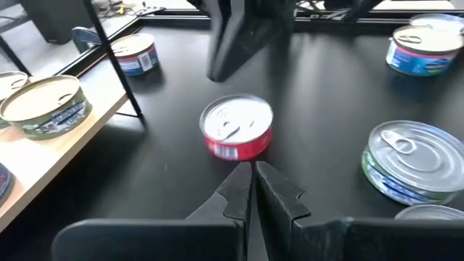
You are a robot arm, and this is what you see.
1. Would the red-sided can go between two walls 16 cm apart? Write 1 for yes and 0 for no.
1
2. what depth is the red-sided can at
Close to 25.7 cm.
